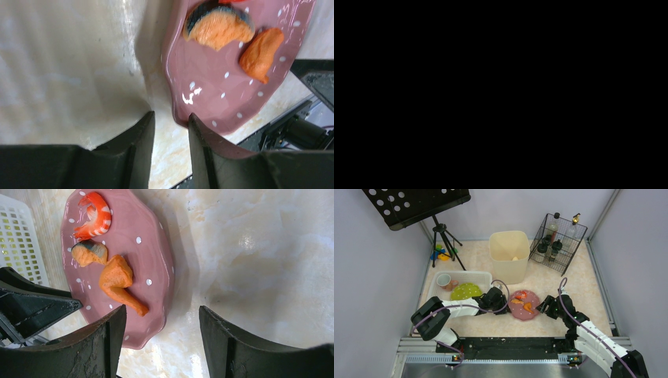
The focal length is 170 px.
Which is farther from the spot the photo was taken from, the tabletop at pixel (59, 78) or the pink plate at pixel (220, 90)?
pink plate

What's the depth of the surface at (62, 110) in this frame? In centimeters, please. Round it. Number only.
11

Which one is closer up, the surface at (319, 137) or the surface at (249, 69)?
surface at (249, 69)

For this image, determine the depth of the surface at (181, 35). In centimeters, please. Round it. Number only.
12

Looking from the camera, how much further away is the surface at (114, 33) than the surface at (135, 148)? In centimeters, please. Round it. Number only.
3

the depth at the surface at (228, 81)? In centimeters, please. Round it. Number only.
18

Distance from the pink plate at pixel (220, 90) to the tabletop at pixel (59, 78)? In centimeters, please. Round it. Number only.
14

